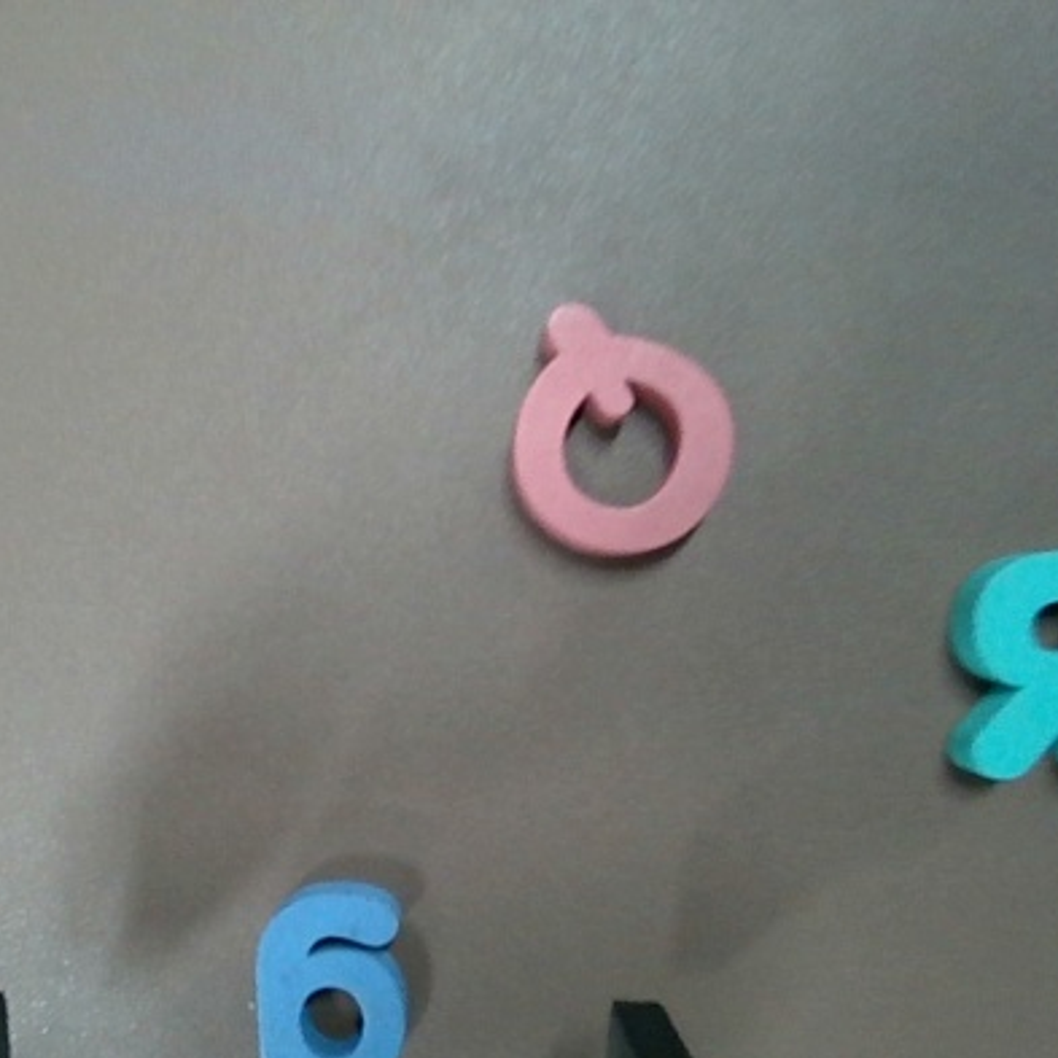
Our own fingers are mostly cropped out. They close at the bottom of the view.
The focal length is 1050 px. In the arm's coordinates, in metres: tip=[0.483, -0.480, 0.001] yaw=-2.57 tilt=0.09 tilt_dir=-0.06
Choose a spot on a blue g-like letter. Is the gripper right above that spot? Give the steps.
Blue g-like letter: pixel (327, 992)
Where the gripper would land: (310, 1047)
Gap right in the picture ≈ 0.002 m
Gap up in the picture ≈ 0.007 m
Picture right, in the arm's axes = (cos(yaw), sin(yaw)) = (cos(-2.57), sin(-2.57)) = (-0.841, -0.541)
Picture up, in the arm's axes = (-sin(yaw), cos(yaw)) = (0.541, -0.841)
Move = gap right × picture right + gap up × picture up = 0.002 × (-0.841, -0.541) + 0.007 × (0.541, -0.841) = (0.002, -0.007) m
New position = tip + move = (0.483, -0.480) + (0.002, -0.007) = (0.485, -0.487) m
Distance to move = √(0.002² + (-0.007)²) = 0.007 m
Lined up (within 0.02 m)? 0.007 < 0.02, so yes
